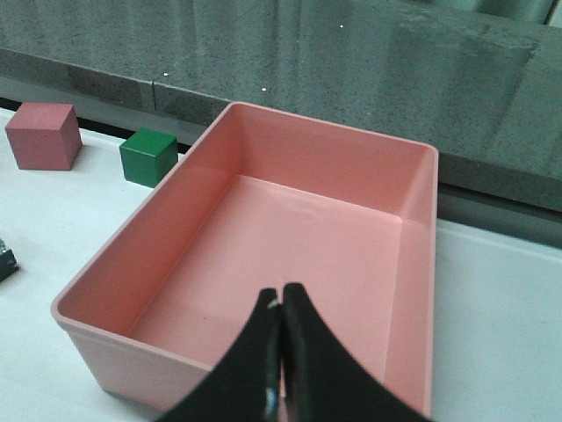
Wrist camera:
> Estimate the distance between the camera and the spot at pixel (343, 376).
7.2 cm
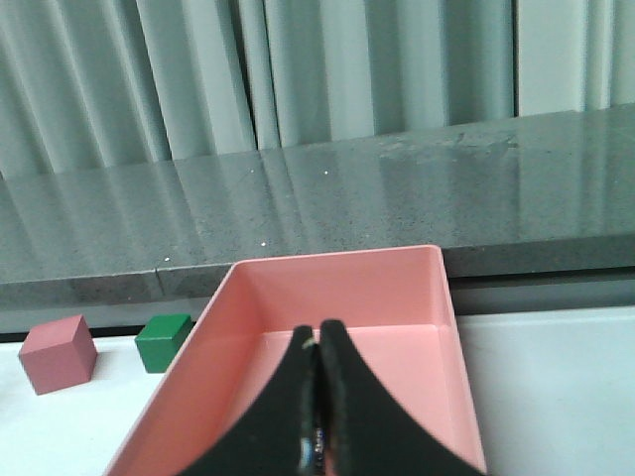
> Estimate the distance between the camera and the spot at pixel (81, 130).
129.6 cm
